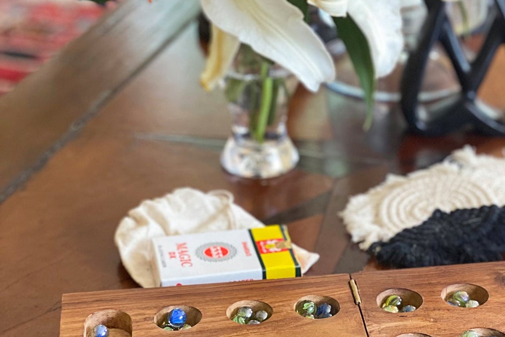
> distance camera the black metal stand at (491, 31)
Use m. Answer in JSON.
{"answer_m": 1.109}
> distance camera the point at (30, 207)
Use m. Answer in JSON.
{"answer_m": 1.001}
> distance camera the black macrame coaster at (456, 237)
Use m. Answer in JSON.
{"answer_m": 0.959}
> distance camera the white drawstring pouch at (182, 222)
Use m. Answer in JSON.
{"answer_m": 0.970}
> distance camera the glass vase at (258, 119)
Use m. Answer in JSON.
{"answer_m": 1.030}
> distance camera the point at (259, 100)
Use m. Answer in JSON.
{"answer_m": 1.023}
